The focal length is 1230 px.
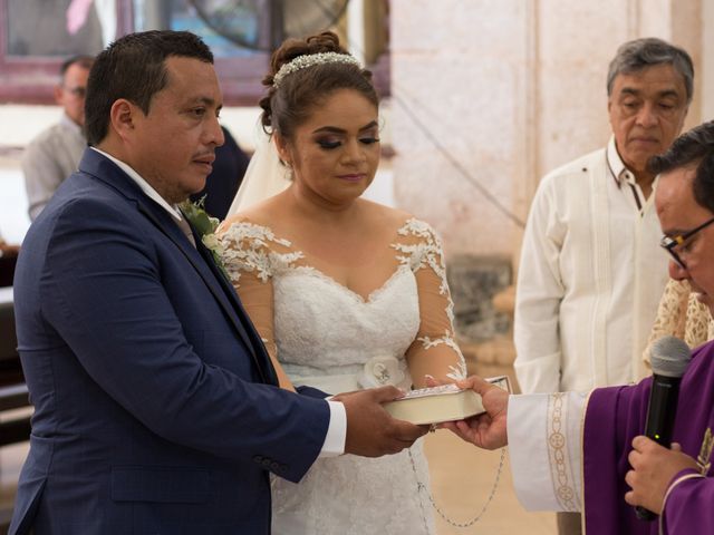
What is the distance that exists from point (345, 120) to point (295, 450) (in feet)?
3.46

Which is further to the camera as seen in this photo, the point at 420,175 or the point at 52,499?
the point at 420,175

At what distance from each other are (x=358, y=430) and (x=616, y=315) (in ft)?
5.72

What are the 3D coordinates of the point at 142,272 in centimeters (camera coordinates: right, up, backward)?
(-44, -1, -253)

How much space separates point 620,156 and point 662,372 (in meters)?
2.13

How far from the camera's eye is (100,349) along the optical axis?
2.48 meters

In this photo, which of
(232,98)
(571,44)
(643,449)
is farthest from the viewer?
(232,98)

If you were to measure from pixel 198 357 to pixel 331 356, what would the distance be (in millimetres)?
812

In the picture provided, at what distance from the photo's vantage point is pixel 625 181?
4.39 m

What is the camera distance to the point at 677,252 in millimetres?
2533

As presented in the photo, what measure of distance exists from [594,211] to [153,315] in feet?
7.45

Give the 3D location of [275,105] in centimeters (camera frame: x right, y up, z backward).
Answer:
(-23, 46, -350)

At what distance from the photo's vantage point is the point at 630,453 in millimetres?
2562

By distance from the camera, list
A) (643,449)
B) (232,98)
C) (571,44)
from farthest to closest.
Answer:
(232,98)
(571,44)
(643,449)

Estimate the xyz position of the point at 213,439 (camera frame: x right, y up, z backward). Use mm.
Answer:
(-300, -360, -2572)

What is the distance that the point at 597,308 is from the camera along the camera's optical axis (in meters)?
4.32

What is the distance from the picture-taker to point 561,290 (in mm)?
4449

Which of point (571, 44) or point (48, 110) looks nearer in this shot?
point (571, 44)

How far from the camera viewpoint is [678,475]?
2428 mm

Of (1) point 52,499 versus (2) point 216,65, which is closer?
(1) point 52,499

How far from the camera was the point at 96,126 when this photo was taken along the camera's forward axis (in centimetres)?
274

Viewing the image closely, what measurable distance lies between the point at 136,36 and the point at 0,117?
7846 mm

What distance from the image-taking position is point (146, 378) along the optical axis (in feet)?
8.17
